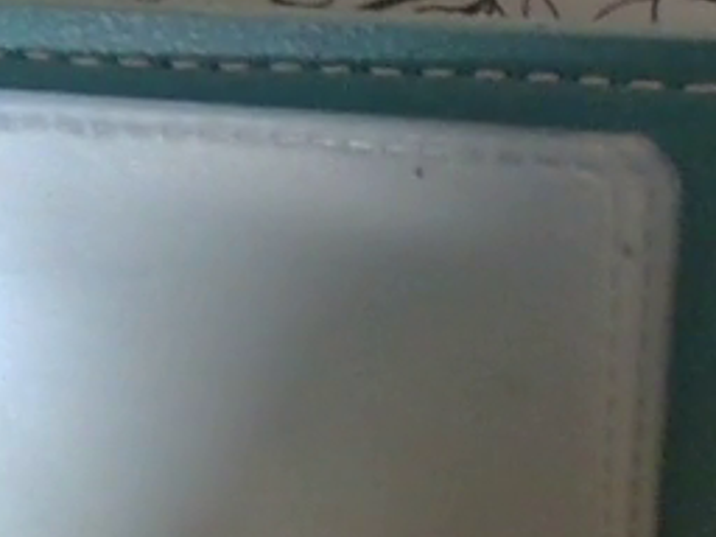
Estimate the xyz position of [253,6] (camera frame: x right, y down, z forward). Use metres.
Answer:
(-0.006, -0.016, 0.074)

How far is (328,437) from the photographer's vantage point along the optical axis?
0.263 ft

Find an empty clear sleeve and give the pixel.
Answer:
(227,488)

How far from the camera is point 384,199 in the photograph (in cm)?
7.3

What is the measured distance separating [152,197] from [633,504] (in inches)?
1.55

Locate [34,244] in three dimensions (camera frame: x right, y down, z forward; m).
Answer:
(-0.021, -0.001, 0.079)

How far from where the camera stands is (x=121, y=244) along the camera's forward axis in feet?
0.256

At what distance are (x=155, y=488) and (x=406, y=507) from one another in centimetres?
1.9

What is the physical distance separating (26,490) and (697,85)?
0.057 meters

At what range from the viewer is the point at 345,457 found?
8.0cm

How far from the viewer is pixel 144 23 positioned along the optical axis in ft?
0.242

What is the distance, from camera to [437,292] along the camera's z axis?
75mm

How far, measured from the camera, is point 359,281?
7.6 centimetres

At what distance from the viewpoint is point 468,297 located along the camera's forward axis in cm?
7.4
